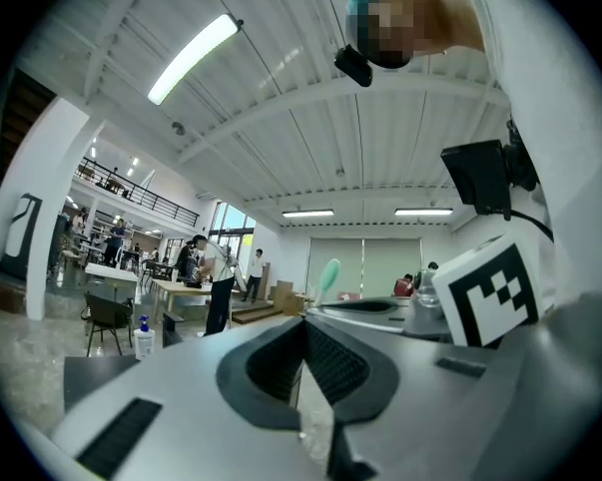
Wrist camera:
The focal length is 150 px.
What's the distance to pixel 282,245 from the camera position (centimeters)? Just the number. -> 477.0
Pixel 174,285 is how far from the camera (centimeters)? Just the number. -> 174.3
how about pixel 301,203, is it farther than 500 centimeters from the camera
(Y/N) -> N
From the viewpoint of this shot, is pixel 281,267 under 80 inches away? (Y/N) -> N
